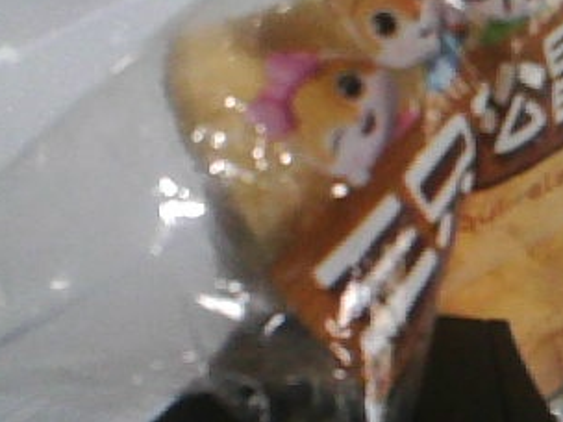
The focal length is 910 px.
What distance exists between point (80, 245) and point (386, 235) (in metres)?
0.196

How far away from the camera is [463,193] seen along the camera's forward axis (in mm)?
119

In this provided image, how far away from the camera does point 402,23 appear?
11.8 centimetres

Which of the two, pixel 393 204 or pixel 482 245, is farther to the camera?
pixel 482 245

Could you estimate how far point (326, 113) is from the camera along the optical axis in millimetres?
110

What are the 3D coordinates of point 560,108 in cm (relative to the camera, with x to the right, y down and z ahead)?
(4.1, -1.5, 13.1)

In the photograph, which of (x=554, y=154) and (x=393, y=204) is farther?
(x=554, y=154)

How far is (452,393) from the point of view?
9.6 cm

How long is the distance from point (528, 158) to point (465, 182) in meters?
0.017

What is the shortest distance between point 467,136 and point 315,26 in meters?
0.025

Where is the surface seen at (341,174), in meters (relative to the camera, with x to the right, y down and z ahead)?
(0.007, -0.004, 0.106)

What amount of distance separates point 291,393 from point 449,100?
0.044 metres

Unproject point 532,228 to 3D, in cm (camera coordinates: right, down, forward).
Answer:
(3.8, 0.3, 13.4)

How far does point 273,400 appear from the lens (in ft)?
0.309

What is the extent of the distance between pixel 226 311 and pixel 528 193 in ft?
0.170

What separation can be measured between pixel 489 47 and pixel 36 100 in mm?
265

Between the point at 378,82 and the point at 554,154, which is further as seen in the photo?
the point at 554,154

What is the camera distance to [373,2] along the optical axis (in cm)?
11.9

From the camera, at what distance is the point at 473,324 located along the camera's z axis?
11.2 centimetres

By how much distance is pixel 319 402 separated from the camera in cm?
9.2

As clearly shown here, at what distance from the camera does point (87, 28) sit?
37.3cm
